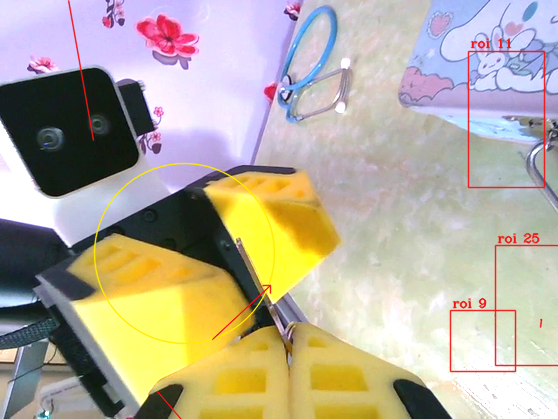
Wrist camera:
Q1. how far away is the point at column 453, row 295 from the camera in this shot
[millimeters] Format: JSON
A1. {"answer_mm": 238}

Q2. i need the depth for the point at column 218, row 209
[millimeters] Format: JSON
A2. {"answer_mm": 140}

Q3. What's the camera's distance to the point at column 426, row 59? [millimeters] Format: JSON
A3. {"answer_mm": 205}

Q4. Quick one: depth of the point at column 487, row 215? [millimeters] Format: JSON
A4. {"answer_mm": 228}

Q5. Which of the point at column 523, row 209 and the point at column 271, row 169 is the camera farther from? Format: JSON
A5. {"answer": "point at column 523, row 209"}

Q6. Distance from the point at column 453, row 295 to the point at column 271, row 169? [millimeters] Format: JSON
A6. {"answer_mm": 176}

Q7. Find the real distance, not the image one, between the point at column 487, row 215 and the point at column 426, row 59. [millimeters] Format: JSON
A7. {"answer_mm": 110}

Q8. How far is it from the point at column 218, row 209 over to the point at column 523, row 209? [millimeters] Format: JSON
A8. {"answer_mm": 188}

